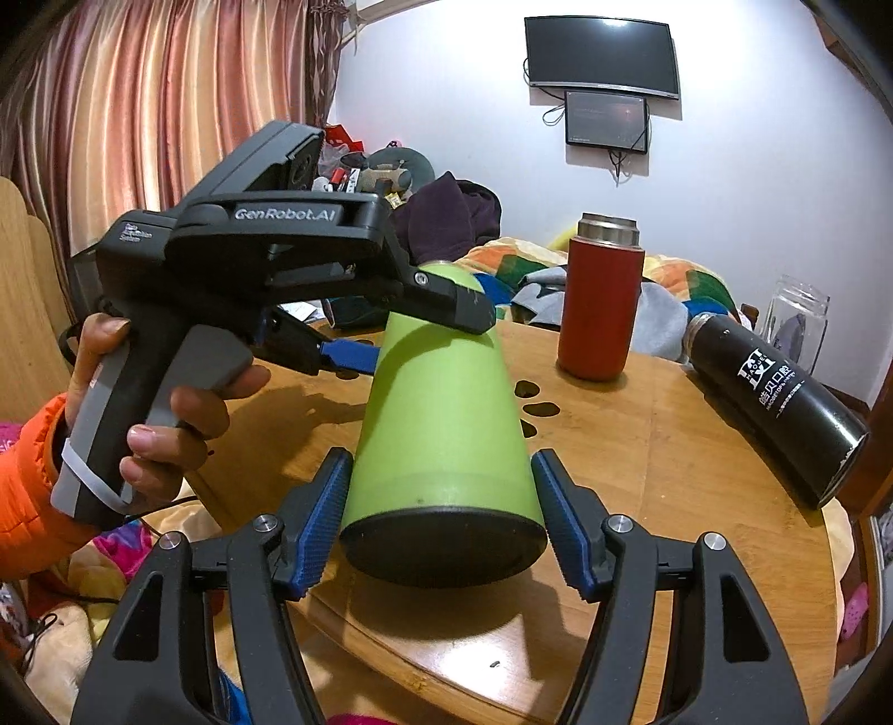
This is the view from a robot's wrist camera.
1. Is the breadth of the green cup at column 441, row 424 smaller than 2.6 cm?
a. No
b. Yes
a.
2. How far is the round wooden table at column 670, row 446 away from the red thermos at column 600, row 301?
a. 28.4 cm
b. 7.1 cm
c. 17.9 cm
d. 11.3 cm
d.
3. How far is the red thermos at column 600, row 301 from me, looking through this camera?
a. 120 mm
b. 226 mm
b.
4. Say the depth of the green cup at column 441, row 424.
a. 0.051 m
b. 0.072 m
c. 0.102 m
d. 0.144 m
c.
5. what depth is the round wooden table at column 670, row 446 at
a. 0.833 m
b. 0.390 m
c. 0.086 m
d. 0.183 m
d.
